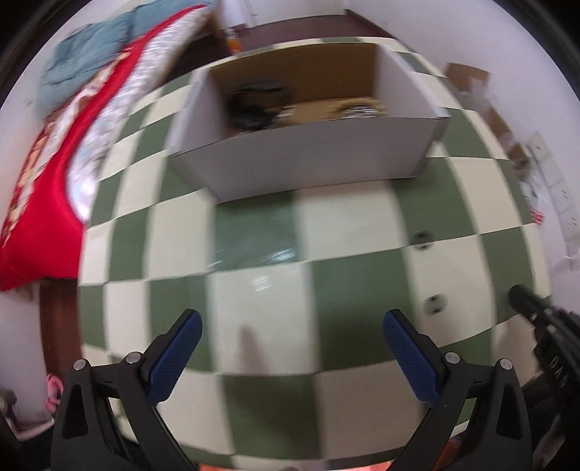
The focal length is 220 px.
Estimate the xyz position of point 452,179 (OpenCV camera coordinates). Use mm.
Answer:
(147, -61, 158)

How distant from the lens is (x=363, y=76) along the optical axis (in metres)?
0.17

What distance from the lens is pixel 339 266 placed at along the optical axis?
0.15 meters

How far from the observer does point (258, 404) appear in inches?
5.27

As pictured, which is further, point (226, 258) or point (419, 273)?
point (226, 258)

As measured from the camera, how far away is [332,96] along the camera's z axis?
0.20 metres

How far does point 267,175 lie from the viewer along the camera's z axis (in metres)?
0.15

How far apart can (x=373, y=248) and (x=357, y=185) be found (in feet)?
0.18

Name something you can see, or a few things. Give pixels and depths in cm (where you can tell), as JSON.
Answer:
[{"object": "red patterned bedcover", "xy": [47, 174]}, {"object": "open white cardboard box", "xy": [305, 156], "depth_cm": 13.7}]

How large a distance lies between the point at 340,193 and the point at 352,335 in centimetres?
10.8

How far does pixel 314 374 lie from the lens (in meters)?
0.14

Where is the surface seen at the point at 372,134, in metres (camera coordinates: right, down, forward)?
(0.049, -0.068, 0.118)

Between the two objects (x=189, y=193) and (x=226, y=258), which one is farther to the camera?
(x=189, y=193)

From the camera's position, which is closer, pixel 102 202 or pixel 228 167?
pixel 228 167

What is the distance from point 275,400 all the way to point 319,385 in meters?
0.04

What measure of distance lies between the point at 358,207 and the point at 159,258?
18.1 cm

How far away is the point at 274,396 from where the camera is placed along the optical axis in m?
0.14

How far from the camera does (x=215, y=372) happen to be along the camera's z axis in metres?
0.14
